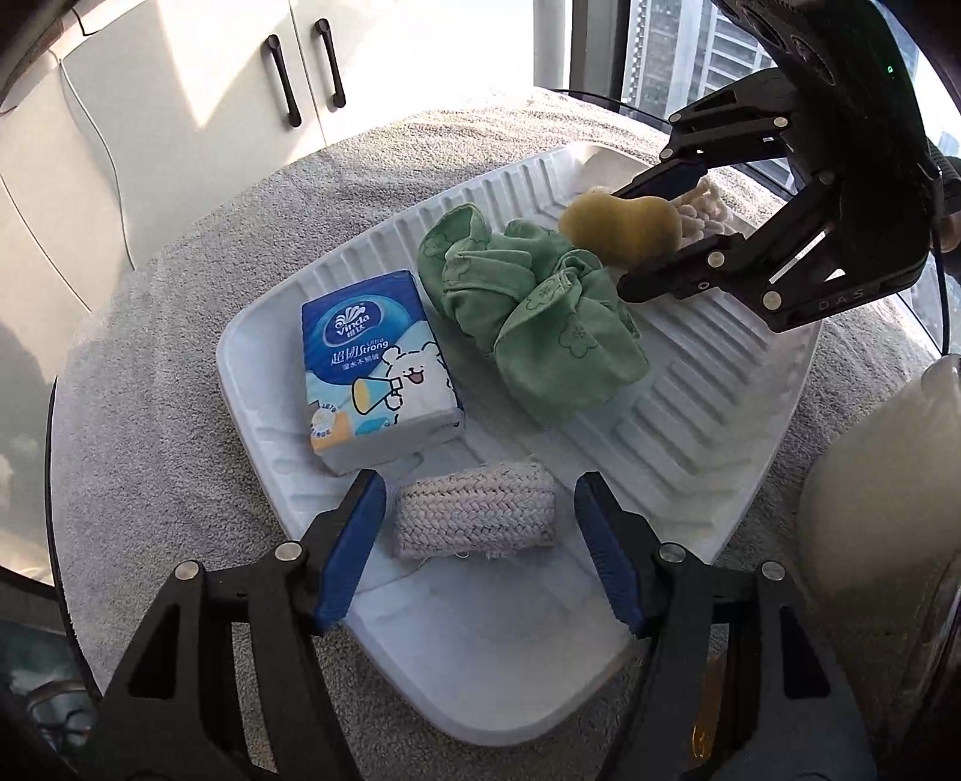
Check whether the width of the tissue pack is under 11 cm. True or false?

True

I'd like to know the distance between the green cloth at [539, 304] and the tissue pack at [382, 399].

About 6.0 cm

